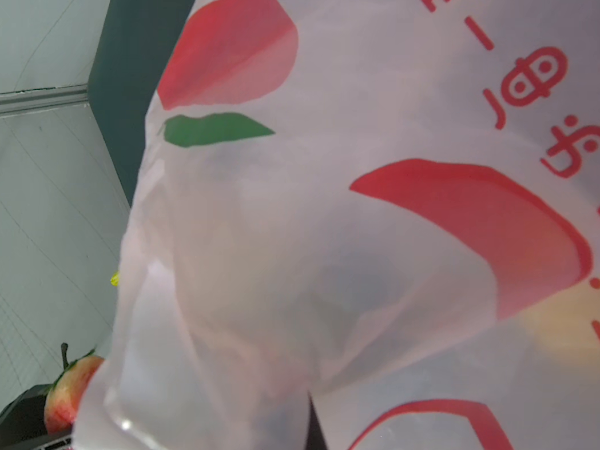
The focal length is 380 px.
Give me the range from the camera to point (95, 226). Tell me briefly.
0.782 meters or so.
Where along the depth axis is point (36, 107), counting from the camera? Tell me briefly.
It's about 0.748 meters away.
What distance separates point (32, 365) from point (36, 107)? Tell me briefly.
Around 0.475 meters.
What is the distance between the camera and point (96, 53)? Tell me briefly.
0.705 meters.
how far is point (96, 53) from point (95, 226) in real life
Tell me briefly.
roughly 0.328 meters
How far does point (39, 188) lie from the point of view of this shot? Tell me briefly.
I'd say 0.733 meters.
